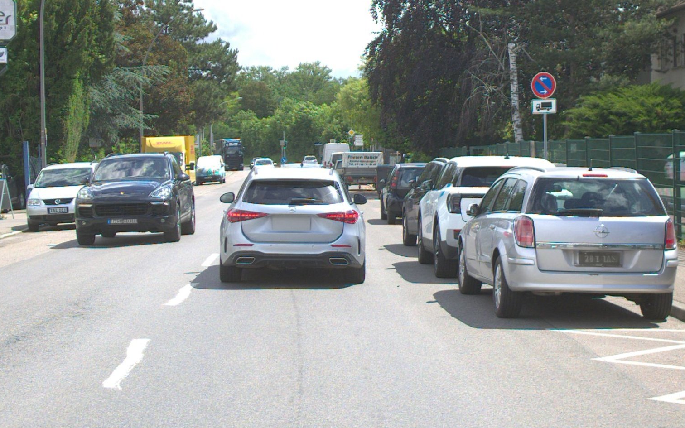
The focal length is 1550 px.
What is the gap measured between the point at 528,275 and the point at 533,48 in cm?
4495

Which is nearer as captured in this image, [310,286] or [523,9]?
[310,286]

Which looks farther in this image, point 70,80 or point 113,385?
point 70,80

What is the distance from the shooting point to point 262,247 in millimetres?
18121

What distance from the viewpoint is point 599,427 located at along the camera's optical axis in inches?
357

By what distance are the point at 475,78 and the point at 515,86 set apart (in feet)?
37.2

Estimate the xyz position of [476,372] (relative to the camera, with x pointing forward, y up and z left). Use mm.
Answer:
(11527, -1162, -995)

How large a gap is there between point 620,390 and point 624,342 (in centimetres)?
288

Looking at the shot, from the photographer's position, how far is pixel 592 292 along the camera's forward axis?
14.5 metres

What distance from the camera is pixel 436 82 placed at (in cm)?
6532

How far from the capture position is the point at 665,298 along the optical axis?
15187 mm

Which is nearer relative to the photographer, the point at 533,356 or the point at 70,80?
the point at 533,356

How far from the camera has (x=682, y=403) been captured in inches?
398

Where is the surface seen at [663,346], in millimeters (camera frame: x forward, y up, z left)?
(13105, -1108, -2695)

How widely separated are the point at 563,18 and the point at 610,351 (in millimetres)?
51907

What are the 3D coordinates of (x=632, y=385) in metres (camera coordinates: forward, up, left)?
(10.89, -1.19, -2.02)

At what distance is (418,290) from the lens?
18.5 meters

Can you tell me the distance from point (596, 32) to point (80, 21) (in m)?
20.0

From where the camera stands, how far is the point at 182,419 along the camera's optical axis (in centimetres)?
934

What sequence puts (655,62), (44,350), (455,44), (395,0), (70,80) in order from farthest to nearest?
(395,0), (455,44), (655,62), (70,80), (44,350)

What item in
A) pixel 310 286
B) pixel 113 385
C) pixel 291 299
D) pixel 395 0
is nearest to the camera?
pixel 113 385

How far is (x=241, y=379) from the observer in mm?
10970

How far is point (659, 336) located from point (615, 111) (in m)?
42.8
